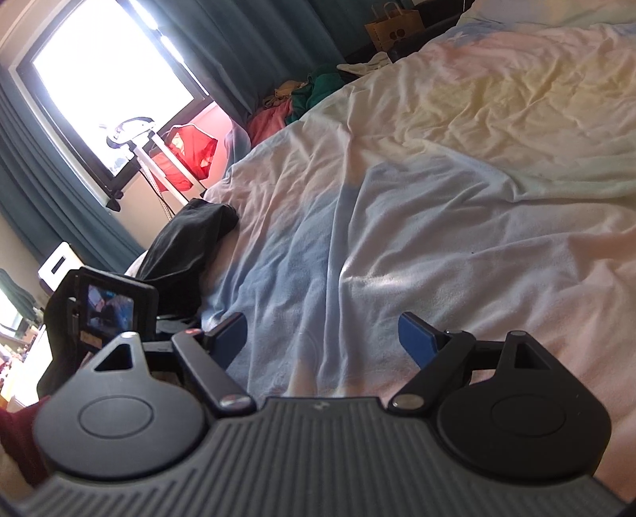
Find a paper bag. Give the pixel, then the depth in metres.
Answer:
[393, 26], 1.248 metres

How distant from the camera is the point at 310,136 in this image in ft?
1.861

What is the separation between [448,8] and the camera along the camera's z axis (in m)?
1.092

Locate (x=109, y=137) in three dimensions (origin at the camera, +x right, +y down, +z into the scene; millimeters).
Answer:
(-832, -433, 869)

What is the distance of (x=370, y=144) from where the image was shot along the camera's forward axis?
428 mm

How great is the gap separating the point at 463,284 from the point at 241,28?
5.707ft

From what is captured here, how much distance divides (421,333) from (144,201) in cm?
194.4

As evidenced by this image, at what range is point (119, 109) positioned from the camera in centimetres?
144.1

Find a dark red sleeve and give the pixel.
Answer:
(20, 433)

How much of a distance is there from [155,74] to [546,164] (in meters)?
2.034

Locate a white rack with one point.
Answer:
(175, 158)

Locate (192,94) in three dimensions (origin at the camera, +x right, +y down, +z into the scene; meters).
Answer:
(-0.810, -0.948, 1.528)

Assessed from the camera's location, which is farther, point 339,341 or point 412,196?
point 412,196

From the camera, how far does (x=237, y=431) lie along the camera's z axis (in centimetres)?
4.7

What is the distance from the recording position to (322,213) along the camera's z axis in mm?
350

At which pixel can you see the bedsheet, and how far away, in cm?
[437,198], 25.6 cm

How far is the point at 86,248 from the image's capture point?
5.005ft

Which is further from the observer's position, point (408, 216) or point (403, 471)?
point (408, 216)

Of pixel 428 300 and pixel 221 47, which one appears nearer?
pixel 428 300

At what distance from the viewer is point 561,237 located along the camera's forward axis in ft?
0.507

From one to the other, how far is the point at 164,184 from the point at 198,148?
0.889 ft
